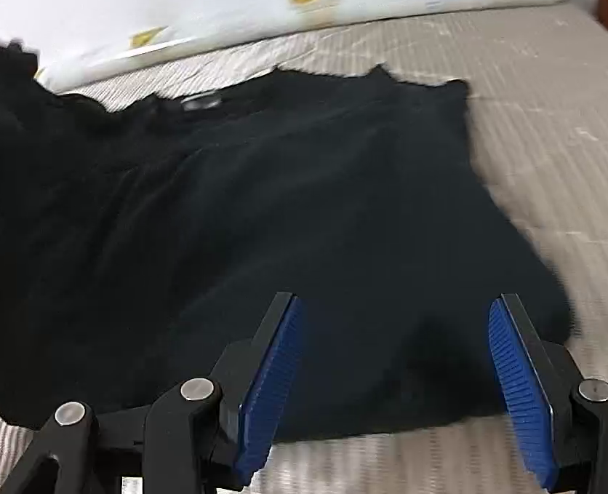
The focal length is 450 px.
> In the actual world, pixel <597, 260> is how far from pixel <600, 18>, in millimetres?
It comes to 498 millimetres.
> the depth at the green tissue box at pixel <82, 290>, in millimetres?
No green tissue box in view, so I can't say.
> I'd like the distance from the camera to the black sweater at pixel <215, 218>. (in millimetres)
I'd estimate 288 millimetres.
